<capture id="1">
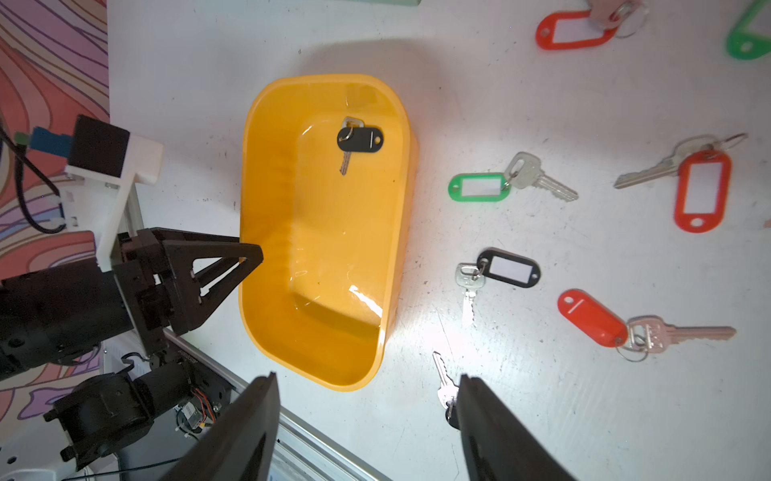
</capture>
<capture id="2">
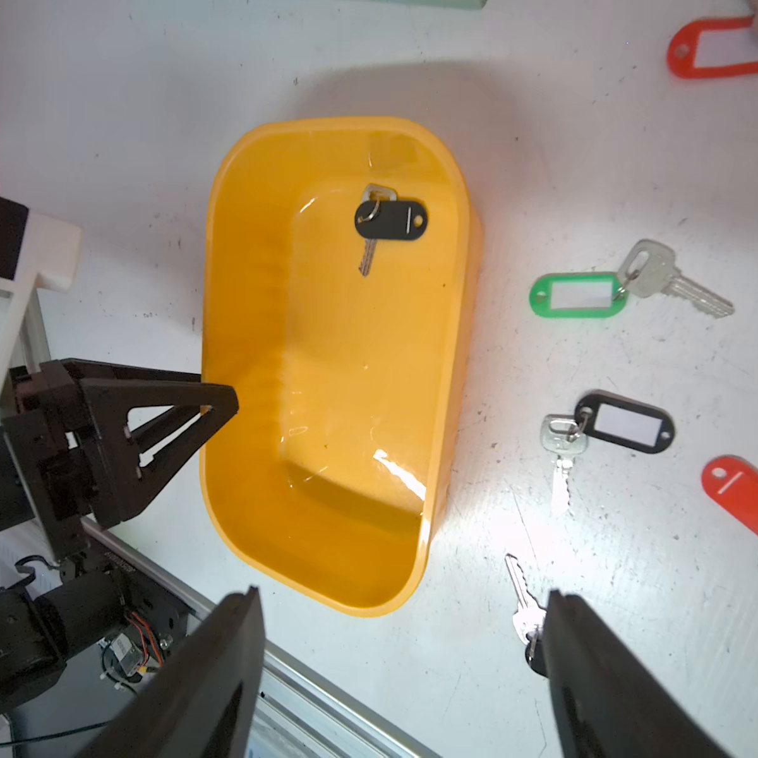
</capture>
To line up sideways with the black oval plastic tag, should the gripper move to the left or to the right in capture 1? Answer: right
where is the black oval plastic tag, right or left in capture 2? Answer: right
